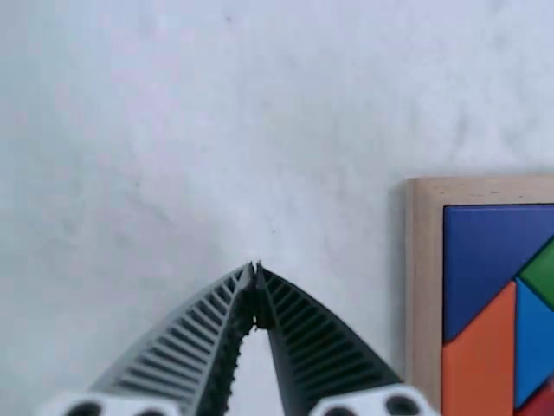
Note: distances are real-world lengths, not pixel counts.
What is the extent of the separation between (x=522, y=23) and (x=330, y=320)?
0.120m

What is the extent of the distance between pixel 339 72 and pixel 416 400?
0.327 feet

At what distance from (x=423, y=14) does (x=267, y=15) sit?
0.174ft

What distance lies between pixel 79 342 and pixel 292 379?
3.47 inches

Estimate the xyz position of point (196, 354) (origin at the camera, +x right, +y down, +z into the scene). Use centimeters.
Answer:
(-1.7, 3.6, 9.4)

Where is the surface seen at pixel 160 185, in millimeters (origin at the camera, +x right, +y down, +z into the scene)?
(-37, -6, 136)

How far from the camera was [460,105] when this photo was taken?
0.136 m

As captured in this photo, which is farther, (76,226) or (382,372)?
(76,226)

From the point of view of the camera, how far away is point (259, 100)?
13.4 centimetres

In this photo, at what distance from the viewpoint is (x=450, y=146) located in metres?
0.137

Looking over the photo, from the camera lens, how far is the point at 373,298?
0.141 m

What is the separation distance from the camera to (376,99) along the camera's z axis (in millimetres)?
134

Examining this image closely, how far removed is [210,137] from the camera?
134 mm

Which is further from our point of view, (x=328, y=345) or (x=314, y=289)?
(x=314, y=289)

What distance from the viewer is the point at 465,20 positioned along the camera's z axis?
0.441 feet

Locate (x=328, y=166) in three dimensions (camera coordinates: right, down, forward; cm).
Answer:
(2.1, -1.3, 13.7)

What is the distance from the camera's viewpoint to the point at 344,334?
0.333ft

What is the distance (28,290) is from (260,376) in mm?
88

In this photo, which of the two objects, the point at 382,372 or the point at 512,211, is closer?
the point at 382,372

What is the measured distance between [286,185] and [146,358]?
70mm

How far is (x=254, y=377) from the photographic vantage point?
0.143m
